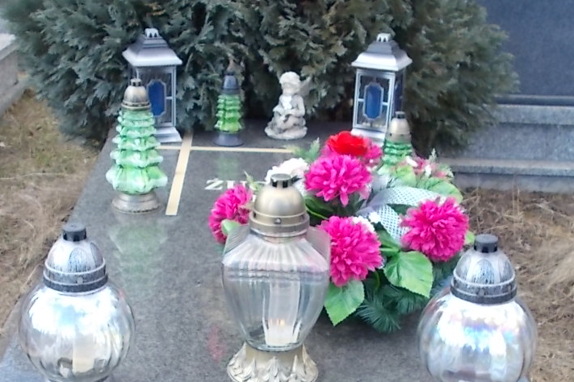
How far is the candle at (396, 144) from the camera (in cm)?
288.4
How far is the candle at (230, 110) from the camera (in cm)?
325.0
